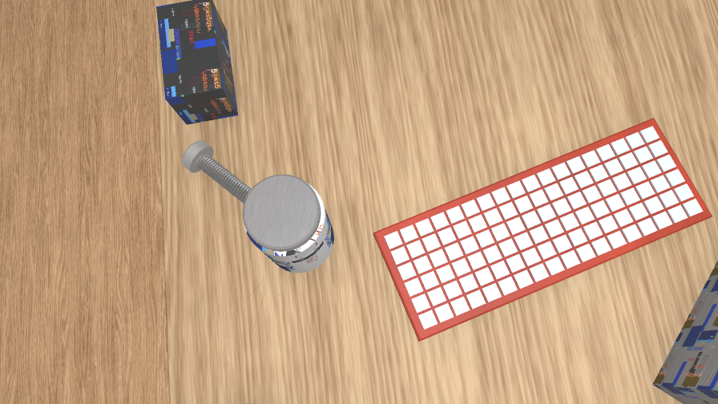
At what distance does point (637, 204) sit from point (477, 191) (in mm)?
178

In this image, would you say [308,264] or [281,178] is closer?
[281,178]

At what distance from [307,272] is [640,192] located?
388mm

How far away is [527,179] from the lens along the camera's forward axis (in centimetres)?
66.3

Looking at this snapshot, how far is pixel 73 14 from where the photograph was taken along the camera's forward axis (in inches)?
58.40

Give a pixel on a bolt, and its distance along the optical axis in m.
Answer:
(213,169), 0.671 m

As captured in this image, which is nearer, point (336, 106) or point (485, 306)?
point (485, 306)

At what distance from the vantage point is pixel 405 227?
0.66 m

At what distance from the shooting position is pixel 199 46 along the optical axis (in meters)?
0.66

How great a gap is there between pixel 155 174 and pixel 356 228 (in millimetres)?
841

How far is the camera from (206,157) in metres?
0.68

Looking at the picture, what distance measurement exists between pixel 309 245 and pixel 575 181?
1.059ft

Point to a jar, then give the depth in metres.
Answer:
(288, 223), 0.536 metres

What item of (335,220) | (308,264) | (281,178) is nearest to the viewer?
(281,178)

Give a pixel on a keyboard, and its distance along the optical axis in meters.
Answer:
(538, 228), 0.648 meters

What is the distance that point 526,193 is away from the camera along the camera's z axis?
662 millimetres

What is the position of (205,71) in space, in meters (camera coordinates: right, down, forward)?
(-0.172, -0.146, 0.650)

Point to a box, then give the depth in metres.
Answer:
(196, 61), 0.654 metres

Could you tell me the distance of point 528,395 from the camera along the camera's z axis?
0.62 meters

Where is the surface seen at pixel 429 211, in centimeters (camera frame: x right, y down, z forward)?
(8.1, 1.1, 66.1)

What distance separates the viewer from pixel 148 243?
4.324 ft
